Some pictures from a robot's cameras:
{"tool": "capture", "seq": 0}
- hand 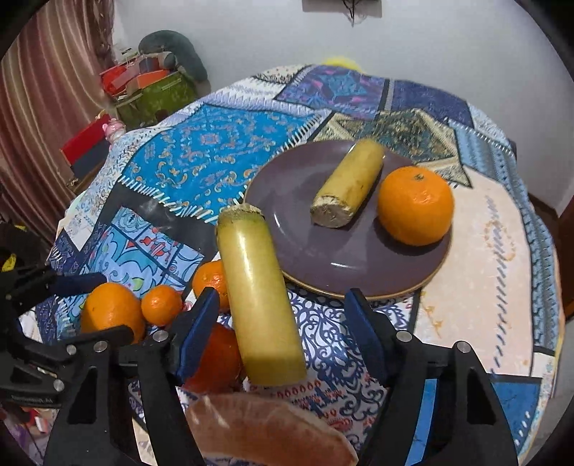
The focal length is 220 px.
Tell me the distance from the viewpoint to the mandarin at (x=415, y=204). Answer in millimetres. 134 mm.
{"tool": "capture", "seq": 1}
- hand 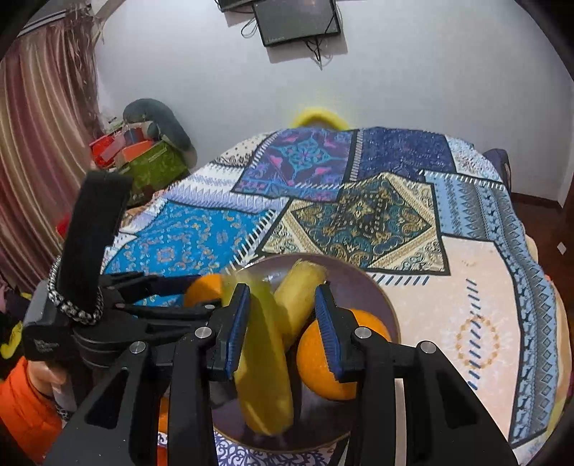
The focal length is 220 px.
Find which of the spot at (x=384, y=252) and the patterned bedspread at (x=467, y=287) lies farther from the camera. The spot at (x=384, y=252).
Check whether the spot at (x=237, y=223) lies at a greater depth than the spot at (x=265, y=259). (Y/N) Y.
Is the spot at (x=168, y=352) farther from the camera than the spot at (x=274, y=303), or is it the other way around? The spot at (x=274, y=303).
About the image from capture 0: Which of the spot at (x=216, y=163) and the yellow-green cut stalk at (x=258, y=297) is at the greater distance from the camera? The spot at (x=216, y=163).
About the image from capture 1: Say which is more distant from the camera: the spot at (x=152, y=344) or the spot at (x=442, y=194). The spot at (x=442, y=194).
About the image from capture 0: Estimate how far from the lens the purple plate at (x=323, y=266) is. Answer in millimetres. 162 mm.
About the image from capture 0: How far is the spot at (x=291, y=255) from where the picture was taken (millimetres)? 170 mm.
